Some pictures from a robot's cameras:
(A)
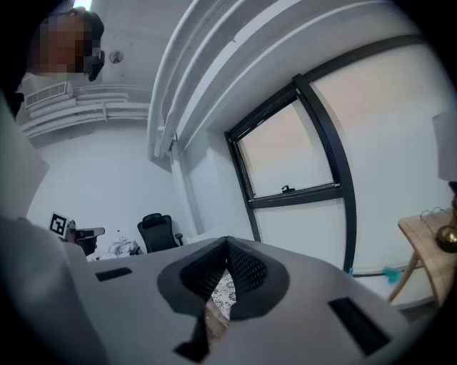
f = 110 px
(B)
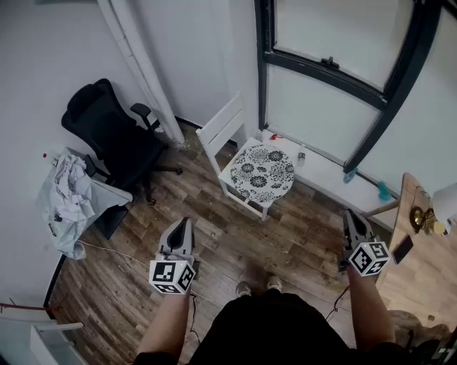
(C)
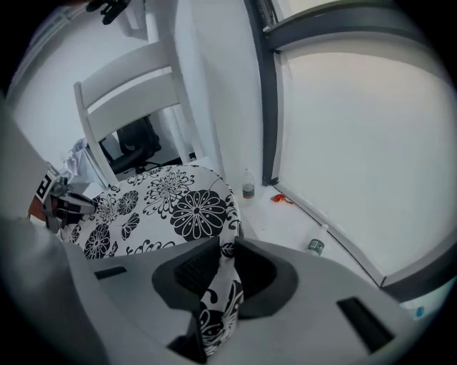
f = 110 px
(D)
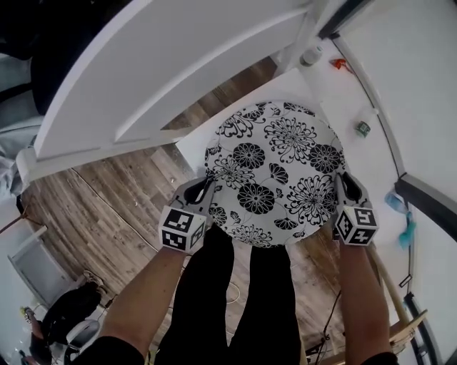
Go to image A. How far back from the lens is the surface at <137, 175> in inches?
55.4

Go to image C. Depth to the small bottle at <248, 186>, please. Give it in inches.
21.6

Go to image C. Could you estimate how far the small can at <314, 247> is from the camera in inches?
14.3

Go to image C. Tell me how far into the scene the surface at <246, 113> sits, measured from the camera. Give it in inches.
17.1

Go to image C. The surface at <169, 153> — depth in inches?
51.5

